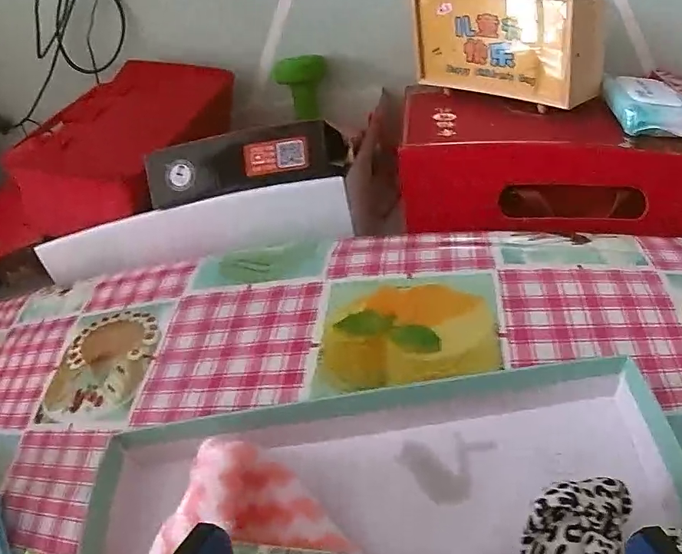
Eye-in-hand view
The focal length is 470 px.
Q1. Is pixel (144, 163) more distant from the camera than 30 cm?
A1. Yep.

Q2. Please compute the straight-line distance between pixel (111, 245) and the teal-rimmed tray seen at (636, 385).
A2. 50.7 cm.

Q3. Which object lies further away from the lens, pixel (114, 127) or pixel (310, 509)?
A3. Pixel (114, 127).

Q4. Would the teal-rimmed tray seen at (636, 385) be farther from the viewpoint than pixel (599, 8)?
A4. Nope.

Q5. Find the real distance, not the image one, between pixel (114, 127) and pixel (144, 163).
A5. 13.6 cm.

